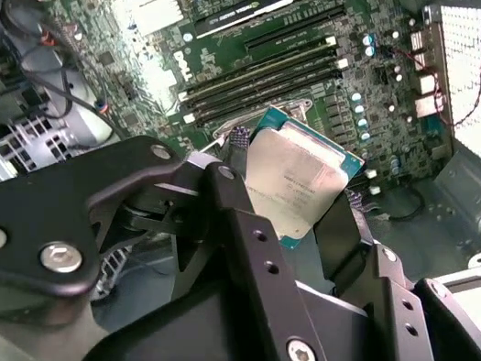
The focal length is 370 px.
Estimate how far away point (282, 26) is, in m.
0.32
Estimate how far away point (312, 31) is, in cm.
31.6
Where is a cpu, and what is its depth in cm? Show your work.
Pixel: (297, 183)
Endpoints: (247, 151), (329, 206)
Size in the image = sqrt((329 - 247)^2 + (206 - 151)^2) = 99 px
Physical size ≈ 3.9 cm
Distance = focal length * physical size / size in the image = 370 * 3.9 / 99 = 14.6 cm
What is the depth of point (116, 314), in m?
0.37
